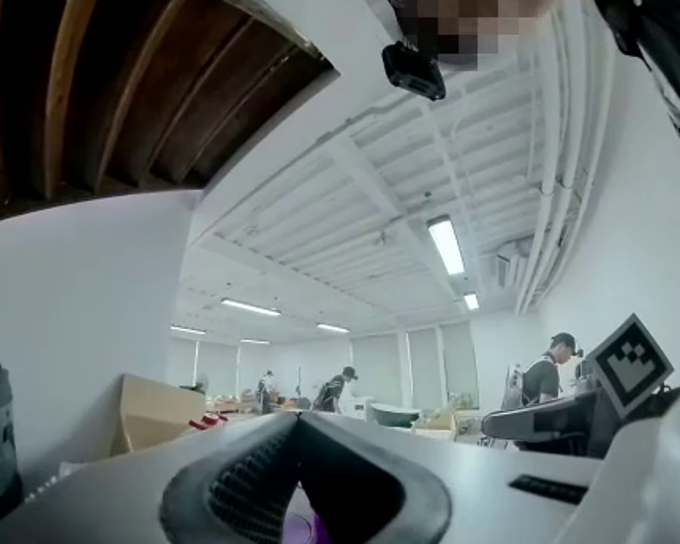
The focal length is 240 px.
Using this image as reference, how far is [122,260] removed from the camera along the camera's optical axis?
1038 mm

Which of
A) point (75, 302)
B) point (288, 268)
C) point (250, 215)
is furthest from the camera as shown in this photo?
point (288, 268)

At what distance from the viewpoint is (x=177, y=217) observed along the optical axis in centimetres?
145.0

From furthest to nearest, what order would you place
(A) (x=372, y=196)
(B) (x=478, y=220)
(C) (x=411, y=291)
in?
(C) (x=411, y=291) > (B) (x=478, y=220) > (A) (x=372, y=196)

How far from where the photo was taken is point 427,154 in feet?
5.497

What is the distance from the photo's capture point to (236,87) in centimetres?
91.7

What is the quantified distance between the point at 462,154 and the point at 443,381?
15.457 feet

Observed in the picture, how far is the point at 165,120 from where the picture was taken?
833mm

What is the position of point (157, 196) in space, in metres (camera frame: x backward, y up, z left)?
(-1.312, 0.547, 1.211)

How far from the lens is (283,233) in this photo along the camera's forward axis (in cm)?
248.3

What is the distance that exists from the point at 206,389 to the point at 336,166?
5349mm

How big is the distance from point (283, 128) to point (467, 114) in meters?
1.154

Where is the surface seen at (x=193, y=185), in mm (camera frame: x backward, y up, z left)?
(-1489, 652, 1029)

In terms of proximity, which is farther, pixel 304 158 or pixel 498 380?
pixel 498 380

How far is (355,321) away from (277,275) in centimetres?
269.0

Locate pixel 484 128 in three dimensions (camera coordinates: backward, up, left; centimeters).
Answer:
(-144.6, 97.5, -100.4)

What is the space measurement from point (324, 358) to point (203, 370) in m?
2.906

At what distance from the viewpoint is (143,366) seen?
100.8 cm

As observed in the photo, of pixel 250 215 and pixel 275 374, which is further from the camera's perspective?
pixel 275 374

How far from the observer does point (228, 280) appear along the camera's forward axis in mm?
3373

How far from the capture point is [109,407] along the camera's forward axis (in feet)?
2.512

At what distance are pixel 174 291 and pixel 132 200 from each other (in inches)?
26.11
